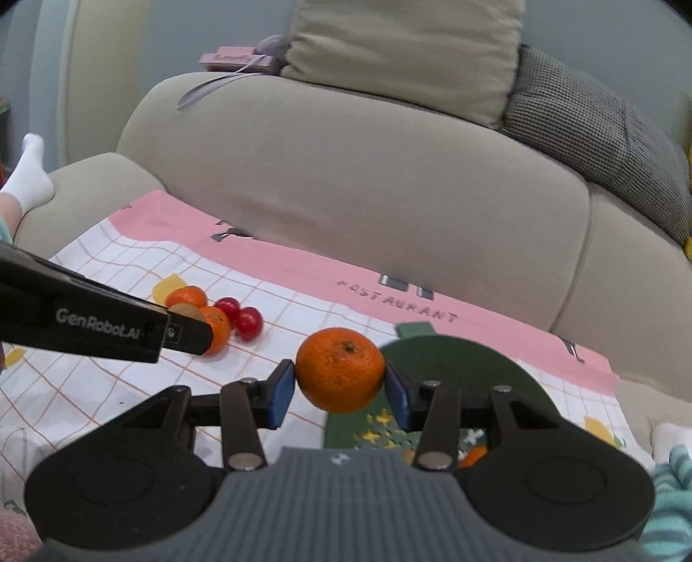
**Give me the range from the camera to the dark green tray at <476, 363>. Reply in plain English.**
Its depth is about 258 mm.

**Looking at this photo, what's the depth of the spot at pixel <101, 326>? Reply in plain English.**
I'd say 68 mm.

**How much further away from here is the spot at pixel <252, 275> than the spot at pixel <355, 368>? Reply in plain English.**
The gap is 288 mm.

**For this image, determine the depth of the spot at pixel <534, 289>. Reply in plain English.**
458 mm or so.

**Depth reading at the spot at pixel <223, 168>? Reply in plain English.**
Close to 523 mm.

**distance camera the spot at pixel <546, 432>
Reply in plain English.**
Its depth is about 59 mm.

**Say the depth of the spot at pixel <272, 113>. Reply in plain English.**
Roughly 492 mm.

